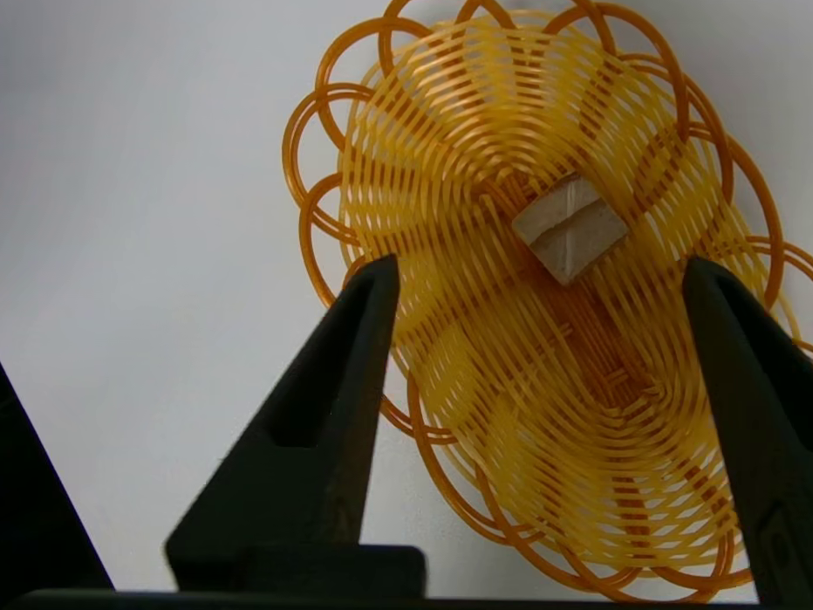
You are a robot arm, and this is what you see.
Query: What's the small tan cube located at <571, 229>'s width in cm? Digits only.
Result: 3
